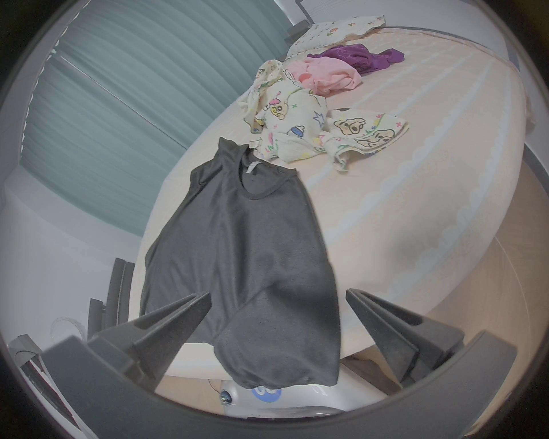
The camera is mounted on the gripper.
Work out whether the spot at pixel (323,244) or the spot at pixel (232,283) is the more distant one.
spot at pixel (232,283)

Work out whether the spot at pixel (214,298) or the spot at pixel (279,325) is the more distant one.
spot at pixel (214,298)

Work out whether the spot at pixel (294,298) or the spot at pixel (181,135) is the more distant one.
spot at pixel (181,135)

